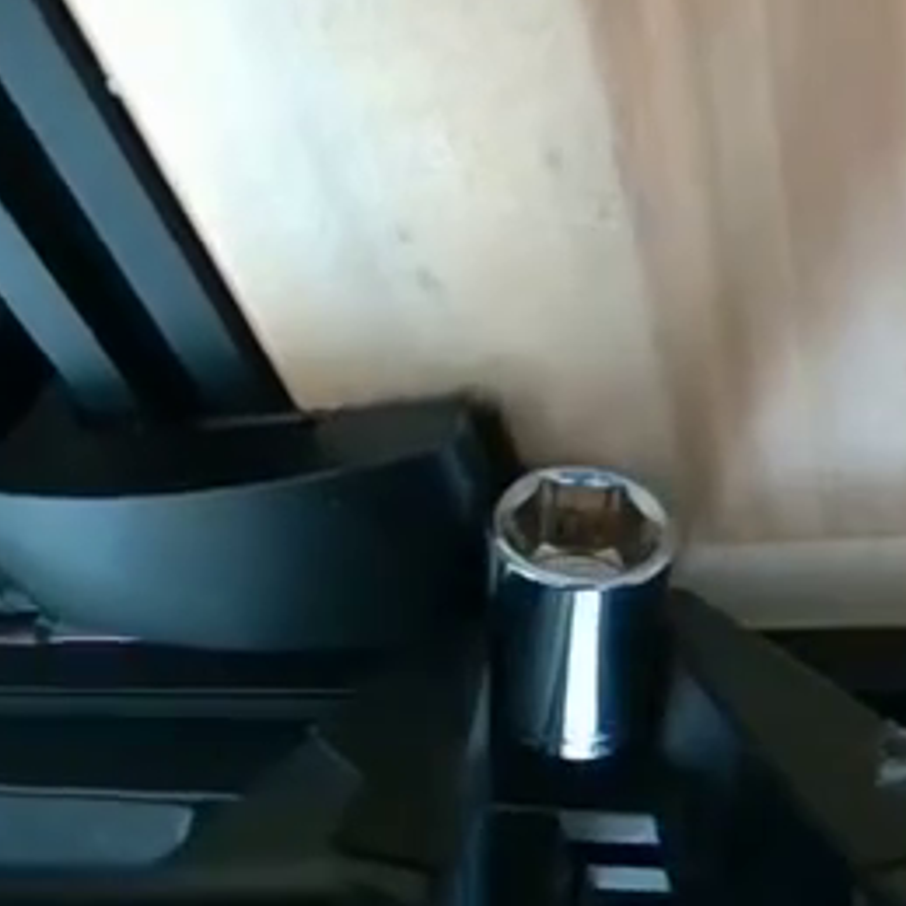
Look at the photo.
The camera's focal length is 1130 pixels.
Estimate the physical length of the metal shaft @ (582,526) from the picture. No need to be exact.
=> 26 mm
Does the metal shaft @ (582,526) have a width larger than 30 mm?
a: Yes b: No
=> b
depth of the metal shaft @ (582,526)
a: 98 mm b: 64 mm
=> a
